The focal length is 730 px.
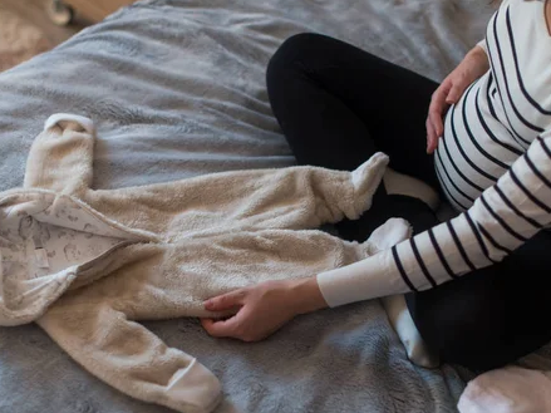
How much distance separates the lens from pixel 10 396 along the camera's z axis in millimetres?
801

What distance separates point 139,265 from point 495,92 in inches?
20.4

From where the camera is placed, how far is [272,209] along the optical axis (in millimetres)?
1043

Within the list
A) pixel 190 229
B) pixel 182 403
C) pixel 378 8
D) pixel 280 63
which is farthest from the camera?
pixel 378 8

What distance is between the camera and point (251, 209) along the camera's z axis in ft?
3.40

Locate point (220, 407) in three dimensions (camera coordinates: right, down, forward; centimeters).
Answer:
(-6, 23, 84)

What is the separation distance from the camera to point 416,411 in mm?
892

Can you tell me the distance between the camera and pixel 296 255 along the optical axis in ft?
3.26

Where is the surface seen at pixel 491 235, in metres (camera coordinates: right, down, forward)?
(0.24, 0.03, 0.83)

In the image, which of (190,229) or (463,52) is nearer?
(190,229)

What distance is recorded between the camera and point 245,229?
1.01 metres

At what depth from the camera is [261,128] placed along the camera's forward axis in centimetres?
124

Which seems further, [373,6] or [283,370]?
[373,6]

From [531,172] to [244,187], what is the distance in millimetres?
424

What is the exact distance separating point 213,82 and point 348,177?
342 mm

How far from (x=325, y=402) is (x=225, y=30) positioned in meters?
0.77

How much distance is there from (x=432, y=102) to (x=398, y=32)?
39 cm

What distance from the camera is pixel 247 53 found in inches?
53.2

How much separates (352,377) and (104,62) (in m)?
0.71

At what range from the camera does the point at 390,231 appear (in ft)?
3.32

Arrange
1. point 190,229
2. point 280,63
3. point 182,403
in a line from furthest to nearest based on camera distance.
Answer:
point 280,63, point 190,229, point 182,403

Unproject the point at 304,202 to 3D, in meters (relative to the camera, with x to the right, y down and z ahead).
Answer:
(0.04, -0.01, 1.05)

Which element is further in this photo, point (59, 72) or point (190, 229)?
point (59, 72)
